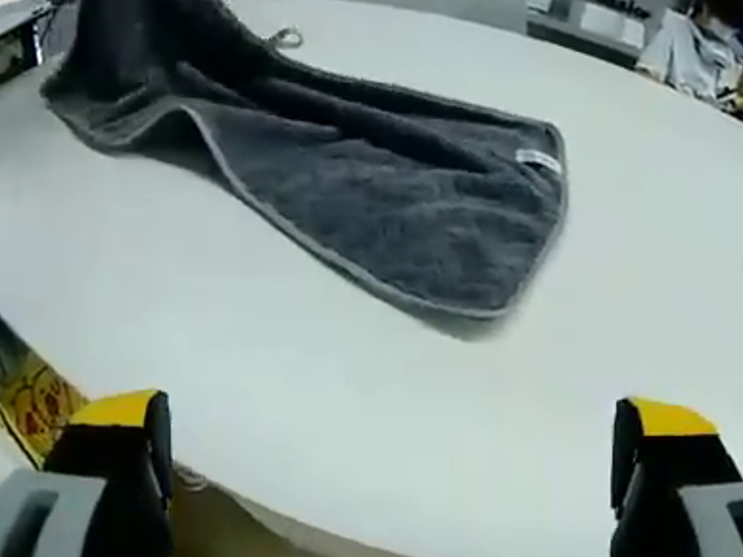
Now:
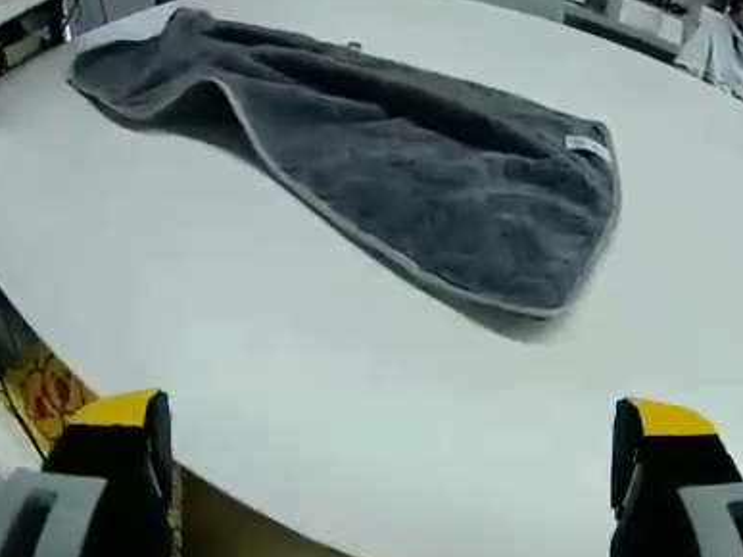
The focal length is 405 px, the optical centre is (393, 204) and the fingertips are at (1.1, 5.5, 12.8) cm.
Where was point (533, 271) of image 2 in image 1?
[479, 277]
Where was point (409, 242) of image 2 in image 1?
[365, 255]
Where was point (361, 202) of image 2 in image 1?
[321, 219]
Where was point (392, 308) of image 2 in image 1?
[349, 316]
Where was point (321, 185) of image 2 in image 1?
[285, 204]
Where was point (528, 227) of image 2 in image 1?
[476, 238]
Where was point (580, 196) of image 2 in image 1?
[527, 207]
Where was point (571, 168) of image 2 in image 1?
[518, 180]
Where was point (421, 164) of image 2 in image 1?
[376, 182]
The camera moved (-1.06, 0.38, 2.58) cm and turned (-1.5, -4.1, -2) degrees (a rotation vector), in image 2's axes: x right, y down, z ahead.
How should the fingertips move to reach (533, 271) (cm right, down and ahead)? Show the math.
Same point in image 1: (479, 277)
Lens distortion: too large to triangulate
Depth ≈ 23.1 cm
Right of the camera ≈ 8.4 cm
Down from the camera ≈ 4.0 cm
Offset = (right, down, depth) − fingertips = (8.4, 4.0, 23.1) − (1.1, 5.5, 12.8) = (7.3, -1.5, 10.3) cm
Between the fingers? no
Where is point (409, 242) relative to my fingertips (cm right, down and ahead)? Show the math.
Same point in image 1: (365, 255)
Lens distortion: small
Corrected for the turn = (365, 255) rotated by (1.5, 4.1, 2) degrees = (392, 244)
Disparity in x = 392 − 409 = -17 px
Pixels from centre = 392 − 393 = -1 px
Depth = (focal length × move right − pixels from centre × move ahead) / disparity = (405 × (-1.06) − (-1) × 2.58) / (-17) = (-429.3 − (-2.58)) / (-17) = -426.72 / (-17) = 25.1 cm
Right of the camera = (x − centre x) × depth / focal length = (409 − 393) × 25.1 / 405 = 1.0 cm
Down from the camera = (y − centre y) × depth / focal length = (242 − 204) × 25.1 / 405 = 2.4 cm
Offset = (right, down, depth) − fingertips = (1.0, 2.4, 25.1) − (1.1, 5.5, 12.8) = (-0.1, -3.1, 12.3) cm
Between the fingers? no
